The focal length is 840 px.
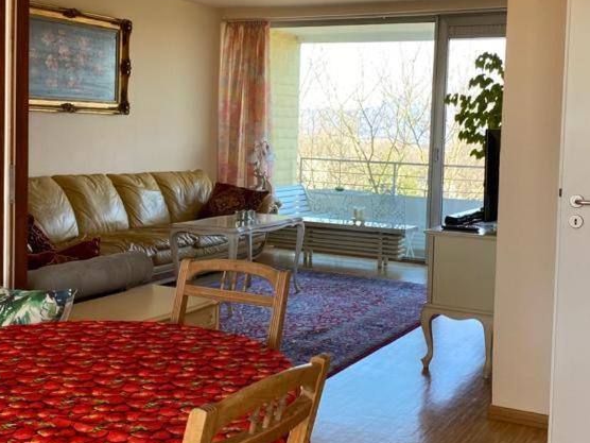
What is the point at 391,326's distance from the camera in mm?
5427

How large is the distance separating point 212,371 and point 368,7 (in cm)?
611

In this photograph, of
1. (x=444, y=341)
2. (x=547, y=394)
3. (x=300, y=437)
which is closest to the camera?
(x=300, y=437)

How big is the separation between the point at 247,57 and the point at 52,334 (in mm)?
6240

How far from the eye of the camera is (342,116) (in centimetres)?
888

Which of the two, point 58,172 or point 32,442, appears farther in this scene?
point 58,172

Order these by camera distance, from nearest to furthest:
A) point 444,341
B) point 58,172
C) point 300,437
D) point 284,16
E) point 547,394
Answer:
1. point 300,437
2. point 547,394
3. point 444,341
4. point 58,172
5. point 284,16

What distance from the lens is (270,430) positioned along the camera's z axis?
1.30m

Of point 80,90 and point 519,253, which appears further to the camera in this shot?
point 80,90

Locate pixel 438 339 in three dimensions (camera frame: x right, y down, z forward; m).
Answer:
(0.89, 0.73, 5.18)

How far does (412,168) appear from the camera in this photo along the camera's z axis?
857 centimetres

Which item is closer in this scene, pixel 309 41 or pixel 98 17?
pixel 98 17

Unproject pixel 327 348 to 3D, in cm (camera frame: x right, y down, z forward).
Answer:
(19, 73, 486)

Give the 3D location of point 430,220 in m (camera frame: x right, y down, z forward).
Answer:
(1.24, -0.01, 7.62)

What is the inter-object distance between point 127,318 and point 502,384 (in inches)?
65.4

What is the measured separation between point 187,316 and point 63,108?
3.74 meters

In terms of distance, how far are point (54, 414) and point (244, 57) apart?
686 cm

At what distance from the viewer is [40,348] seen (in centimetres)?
204

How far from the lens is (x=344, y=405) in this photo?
3.92m

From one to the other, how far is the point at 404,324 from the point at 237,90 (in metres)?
3.57

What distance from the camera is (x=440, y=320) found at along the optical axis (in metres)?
5.74

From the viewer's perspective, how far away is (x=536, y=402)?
3619mm

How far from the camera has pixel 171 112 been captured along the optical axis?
7779 mm
